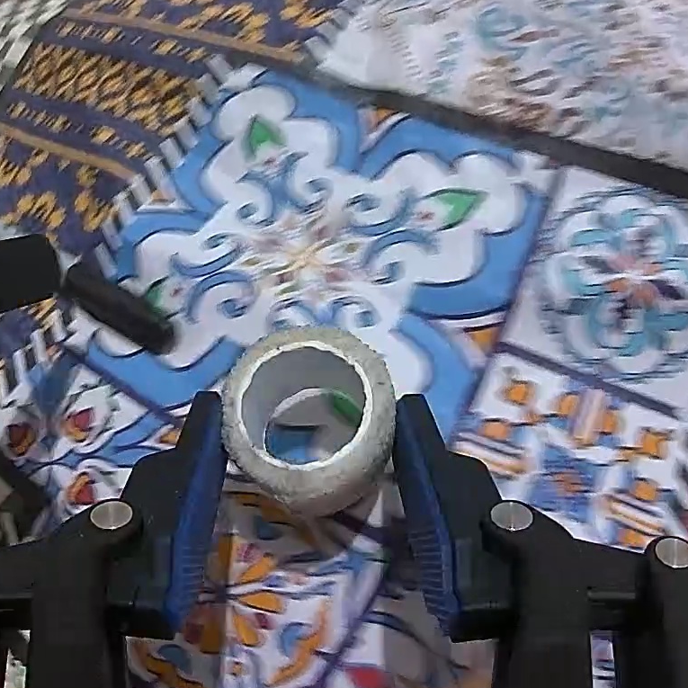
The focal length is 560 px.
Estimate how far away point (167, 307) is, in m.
0.174
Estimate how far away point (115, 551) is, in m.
0.069
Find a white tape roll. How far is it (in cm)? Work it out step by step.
Pixel: (291, 363)
Edge pixels: (240, 358), (381, 470)
Apparent size = √((381 - 240)² + (470 - 358)²) = 180 px
Real size ≈ 3.8 cm
Distance from the camera = focal length × real size / apparent size = 560 × 3.8 / 180 = 11.8 cm
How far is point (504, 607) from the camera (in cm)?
6.2
